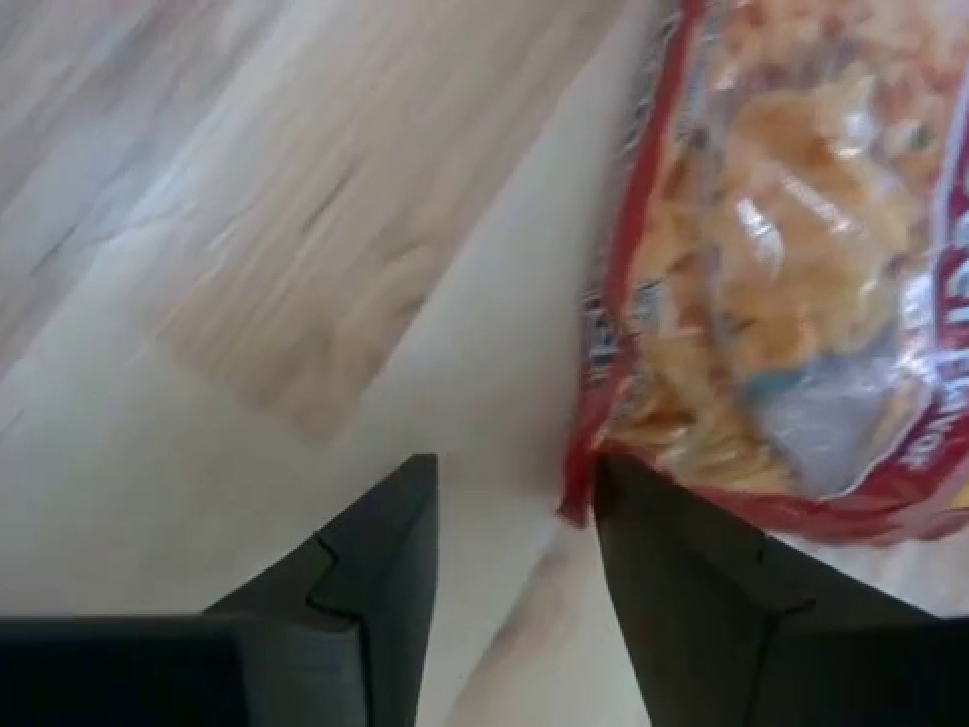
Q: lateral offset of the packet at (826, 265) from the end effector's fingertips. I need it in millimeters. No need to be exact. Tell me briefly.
Best guess: 43 millimetres to the right.

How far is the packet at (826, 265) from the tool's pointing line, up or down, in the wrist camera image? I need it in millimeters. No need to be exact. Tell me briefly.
About 37 millimetres up.

